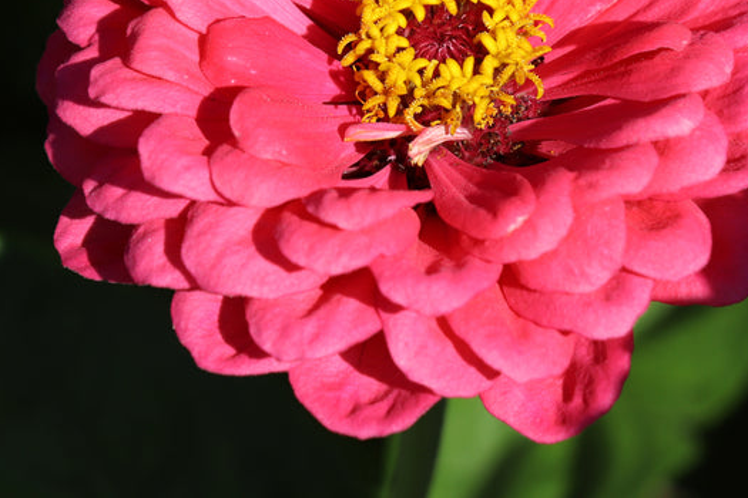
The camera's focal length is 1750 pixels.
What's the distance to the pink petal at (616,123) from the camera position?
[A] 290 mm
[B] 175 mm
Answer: [B]
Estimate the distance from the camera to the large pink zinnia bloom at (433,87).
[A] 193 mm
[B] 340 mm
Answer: [A]
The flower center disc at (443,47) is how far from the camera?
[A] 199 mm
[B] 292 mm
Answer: [A]
